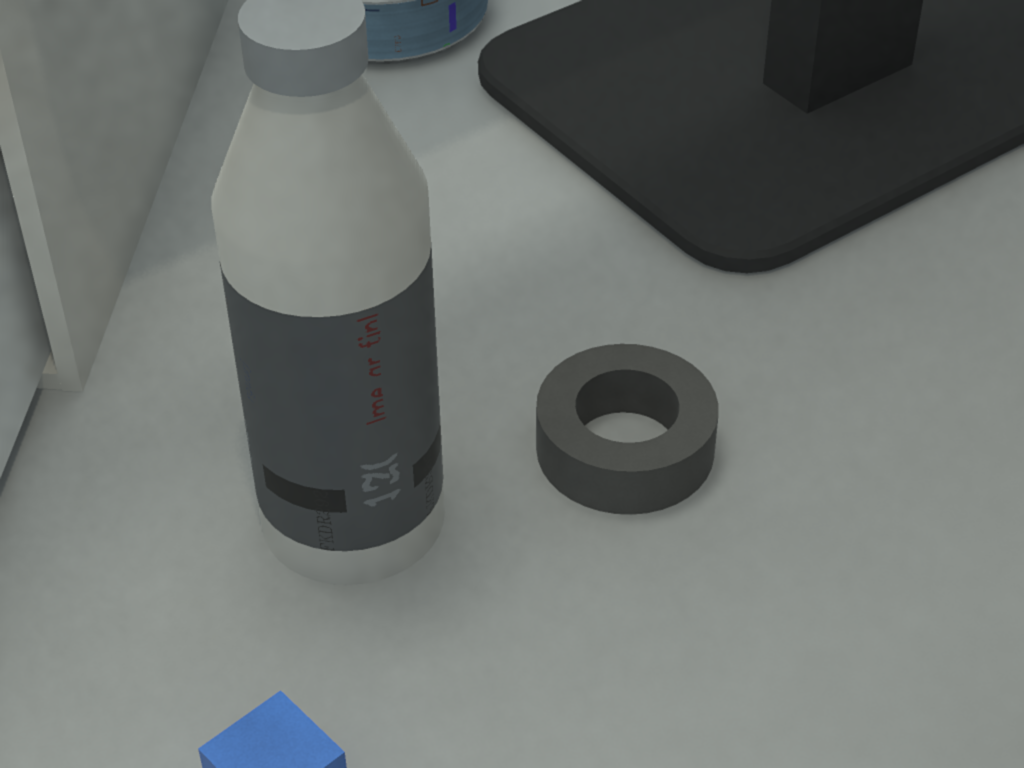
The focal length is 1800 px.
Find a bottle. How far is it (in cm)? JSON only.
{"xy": [330, 301], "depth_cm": 45.2}
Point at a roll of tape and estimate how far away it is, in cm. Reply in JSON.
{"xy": [626, 465], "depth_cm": 53.5}
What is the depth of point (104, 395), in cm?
58.6
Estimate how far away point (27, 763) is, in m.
0.484
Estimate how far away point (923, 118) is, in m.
0.675
